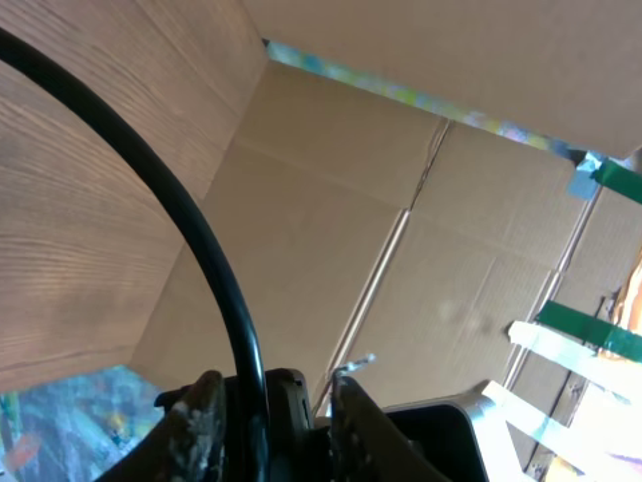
more distant: the spot at pixel <90, 427> or the spot at pixel <495, 97>: spot at pixel <90, 427>
farther from camera (the spot at pixel <43, 458> vs the spot at pixel <637, 454>): spot at pixel <43, 458>
camera-to-spot at pixel <331, 143> distance (centimeters): 97.3
the spot at pixel <538, 289> to the spot at pixel <495, 97> straight line (centimeters): 37.3
sensor-to-spot at pixel <368, 98> distance (centimeters): 97.1
the spot at pixel <538, 289> distance from lens (centimeters): 87.1
